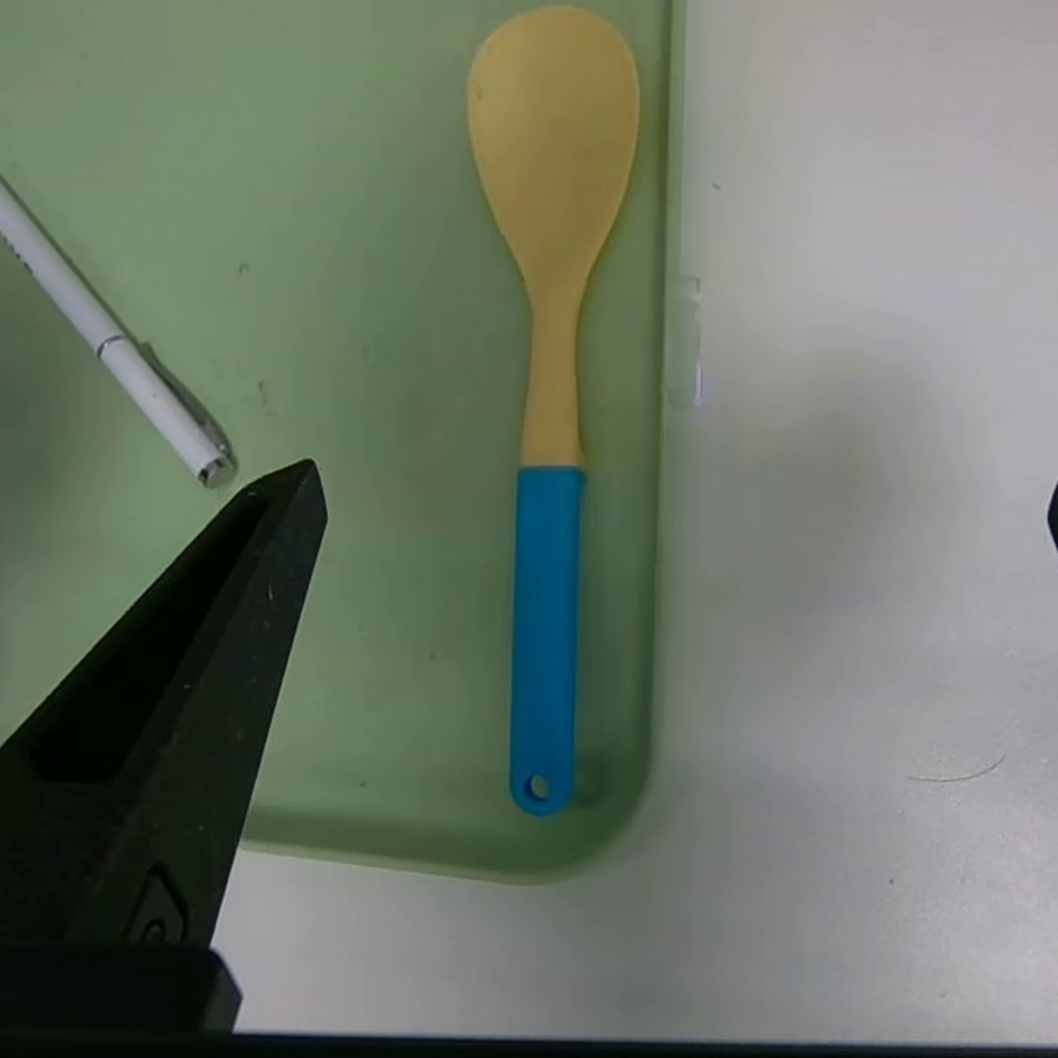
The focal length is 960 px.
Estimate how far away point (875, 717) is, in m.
0.215
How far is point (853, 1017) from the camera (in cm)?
21.5
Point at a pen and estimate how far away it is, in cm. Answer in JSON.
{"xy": [172, 420], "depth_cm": 24.2}
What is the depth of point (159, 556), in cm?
25.2
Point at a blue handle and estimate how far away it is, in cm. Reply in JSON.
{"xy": [551, 487], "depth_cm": 21.4}
